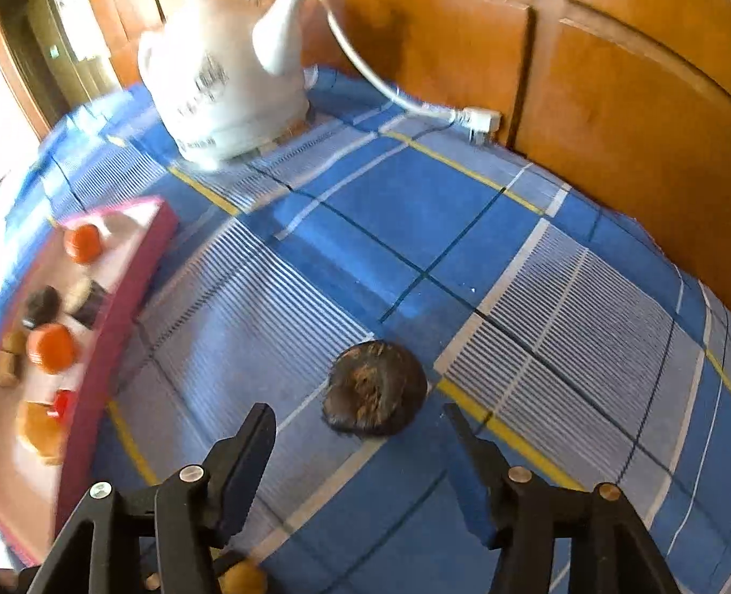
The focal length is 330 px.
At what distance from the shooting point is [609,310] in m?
0.175

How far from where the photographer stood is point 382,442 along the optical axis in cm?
14.9

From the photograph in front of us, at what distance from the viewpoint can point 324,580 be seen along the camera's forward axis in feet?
0.367

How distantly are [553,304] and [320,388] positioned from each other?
149mm

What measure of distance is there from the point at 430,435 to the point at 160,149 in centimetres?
42.0

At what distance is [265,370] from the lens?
0.169 m

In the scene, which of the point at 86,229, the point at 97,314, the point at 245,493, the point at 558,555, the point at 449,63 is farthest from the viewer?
the point at 449,63

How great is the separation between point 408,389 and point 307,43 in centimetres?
43.4

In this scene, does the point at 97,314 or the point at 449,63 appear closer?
the point at 97,314

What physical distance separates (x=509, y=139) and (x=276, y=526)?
14.23 inches

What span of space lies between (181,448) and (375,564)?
0.119 m

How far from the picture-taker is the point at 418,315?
0.598 ft

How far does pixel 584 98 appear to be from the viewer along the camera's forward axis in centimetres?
19.2

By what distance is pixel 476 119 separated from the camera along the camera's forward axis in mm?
256

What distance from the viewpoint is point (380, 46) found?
0.935ft

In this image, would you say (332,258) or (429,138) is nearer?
(332,258)

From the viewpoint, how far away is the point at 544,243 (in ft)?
0.675

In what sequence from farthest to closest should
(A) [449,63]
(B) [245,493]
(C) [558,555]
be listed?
(A) [449,63] → (C) [558,555] → (B) [245,493]

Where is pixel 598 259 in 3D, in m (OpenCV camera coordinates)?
(0.169, -0.030, 0.195)

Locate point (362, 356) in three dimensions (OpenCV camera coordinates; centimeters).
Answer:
(-0.1, 2.6, 14.2)

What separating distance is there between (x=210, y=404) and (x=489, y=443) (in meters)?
0.143

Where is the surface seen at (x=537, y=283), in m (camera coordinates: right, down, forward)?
(0.110, -0.010, 0.191)
